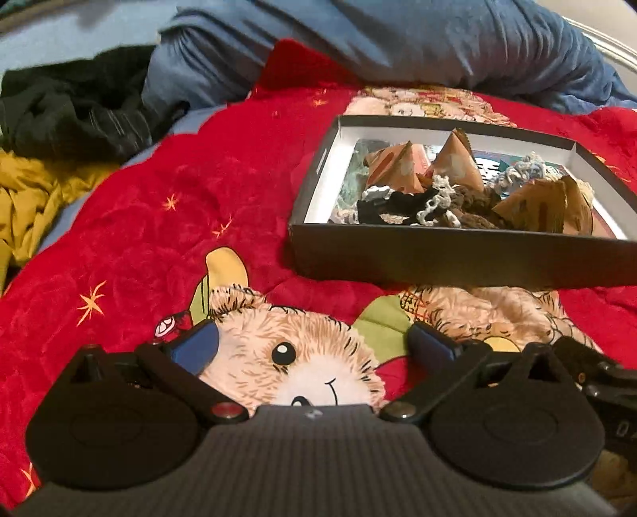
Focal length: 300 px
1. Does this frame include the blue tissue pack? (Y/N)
N
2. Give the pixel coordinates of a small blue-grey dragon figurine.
not in the image
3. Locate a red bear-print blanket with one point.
<158, 223>
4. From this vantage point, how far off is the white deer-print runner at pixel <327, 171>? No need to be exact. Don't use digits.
not in frame
